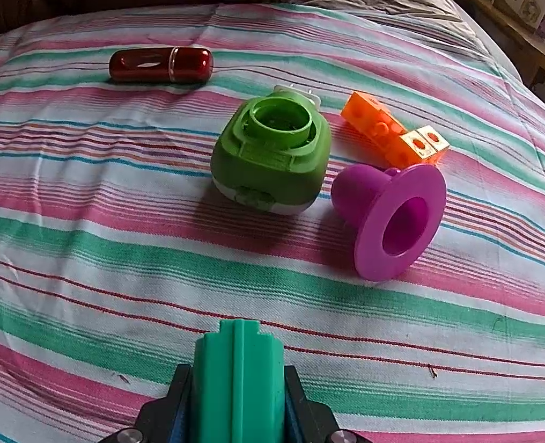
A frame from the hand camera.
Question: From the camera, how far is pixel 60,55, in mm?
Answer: Approx. 234 millimetres

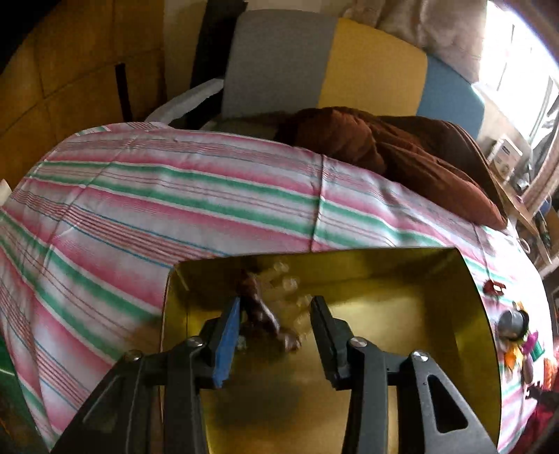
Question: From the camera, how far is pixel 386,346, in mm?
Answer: Approx. 162 millimetres

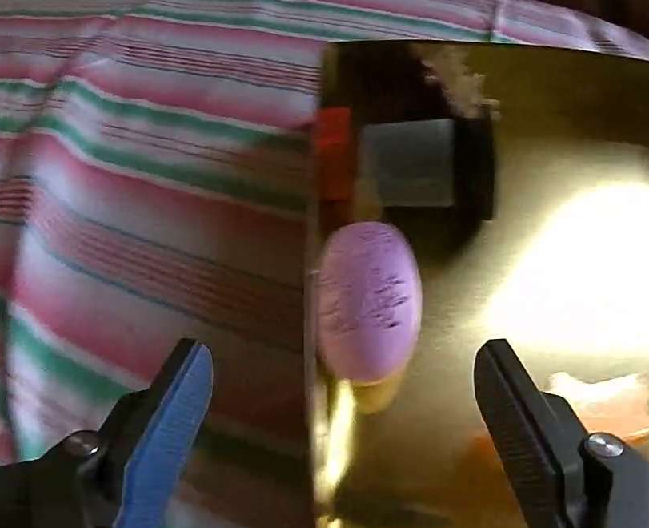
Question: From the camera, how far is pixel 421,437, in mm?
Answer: Approx. 196 millimetres

